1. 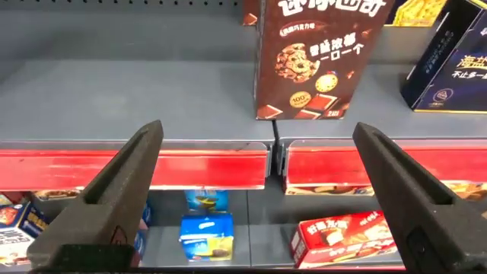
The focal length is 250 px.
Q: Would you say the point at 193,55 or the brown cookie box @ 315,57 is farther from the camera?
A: point at 193,55
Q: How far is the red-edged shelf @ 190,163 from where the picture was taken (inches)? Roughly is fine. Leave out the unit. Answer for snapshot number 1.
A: 9
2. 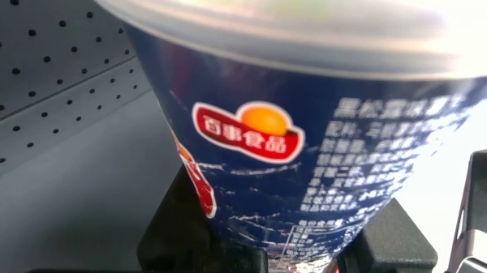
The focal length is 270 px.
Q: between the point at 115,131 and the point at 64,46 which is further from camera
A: point at 115,131
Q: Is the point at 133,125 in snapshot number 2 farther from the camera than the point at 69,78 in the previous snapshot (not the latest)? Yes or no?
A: yes
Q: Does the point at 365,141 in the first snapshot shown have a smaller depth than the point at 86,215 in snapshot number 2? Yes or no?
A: yes
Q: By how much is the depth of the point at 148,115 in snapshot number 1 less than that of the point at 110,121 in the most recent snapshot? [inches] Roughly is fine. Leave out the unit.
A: 3
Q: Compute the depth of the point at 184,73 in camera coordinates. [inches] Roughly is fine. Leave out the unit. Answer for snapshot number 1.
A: 12
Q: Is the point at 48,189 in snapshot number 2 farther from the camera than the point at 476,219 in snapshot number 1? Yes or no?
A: yes
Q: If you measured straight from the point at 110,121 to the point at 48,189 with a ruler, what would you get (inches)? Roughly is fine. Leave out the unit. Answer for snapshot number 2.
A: 4
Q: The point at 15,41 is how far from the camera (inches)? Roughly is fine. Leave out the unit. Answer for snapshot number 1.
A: 13
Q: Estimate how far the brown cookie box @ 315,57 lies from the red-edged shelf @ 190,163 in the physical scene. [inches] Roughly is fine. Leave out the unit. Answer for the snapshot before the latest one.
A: 6
